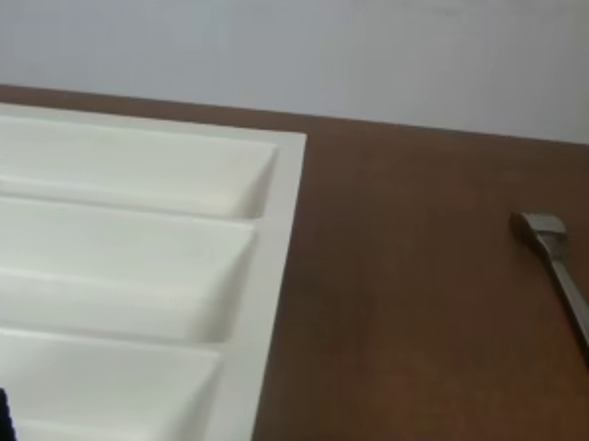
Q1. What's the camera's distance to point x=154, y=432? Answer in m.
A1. Roughly 0.296m

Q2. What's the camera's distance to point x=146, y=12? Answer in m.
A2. Roughly 0.595m

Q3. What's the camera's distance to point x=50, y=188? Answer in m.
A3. Roughly 0.483m

